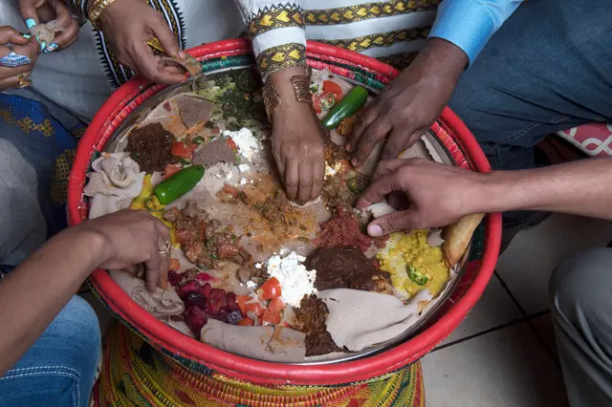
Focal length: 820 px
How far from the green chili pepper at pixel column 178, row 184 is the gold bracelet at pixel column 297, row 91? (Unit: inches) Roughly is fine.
Roughly 9 inches

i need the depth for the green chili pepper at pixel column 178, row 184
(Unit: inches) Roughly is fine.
Roughly 46 inches

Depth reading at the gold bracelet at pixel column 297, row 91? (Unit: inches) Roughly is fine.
Roughly 46 inches

